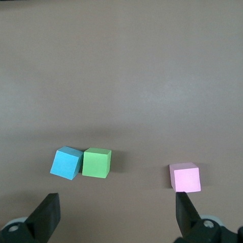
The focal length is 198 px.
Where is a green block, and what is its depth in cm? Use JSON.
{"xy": [96, 162], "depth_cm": 48.6}
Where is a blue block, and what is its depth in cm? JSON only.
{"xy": [66, 162], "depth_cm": 49.0}
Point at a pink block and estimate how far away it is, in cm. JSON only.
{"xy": [187, 177], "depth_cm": 48.7}
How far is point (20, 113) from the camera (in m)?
0.55
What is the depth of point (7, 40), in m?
0.54
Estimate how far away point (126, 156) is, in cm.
54.6
